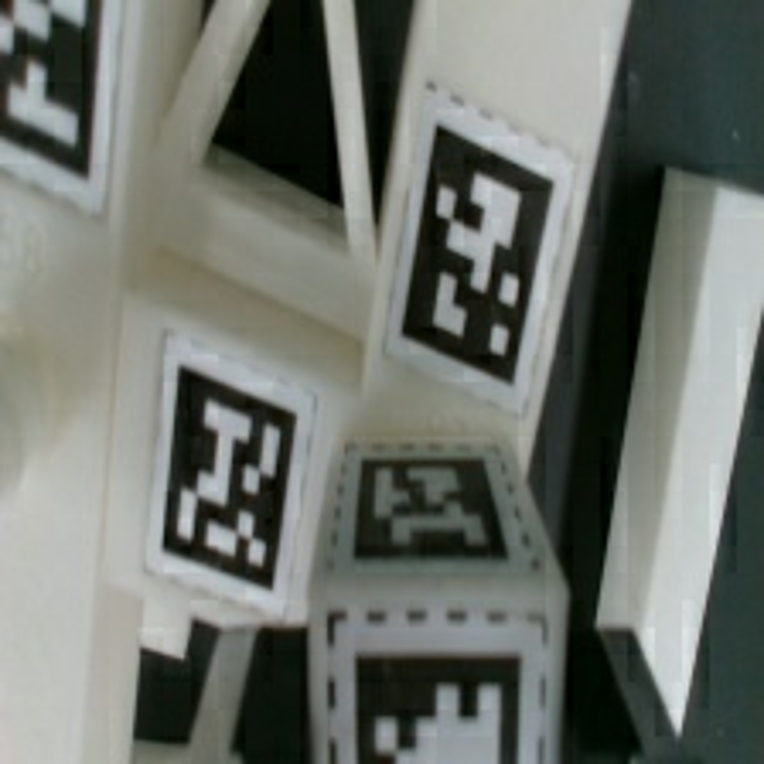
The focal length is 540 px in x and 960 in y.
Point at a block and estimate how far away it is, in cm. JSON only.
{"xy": [438, 615], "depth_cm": 6.2}
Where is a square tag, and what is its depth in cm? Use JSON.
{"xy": [486, 199], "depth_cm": 8.6}
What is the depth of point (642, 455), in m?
0.18
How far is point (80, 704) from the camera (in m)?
0.10
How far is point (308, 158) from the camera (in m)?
0.18
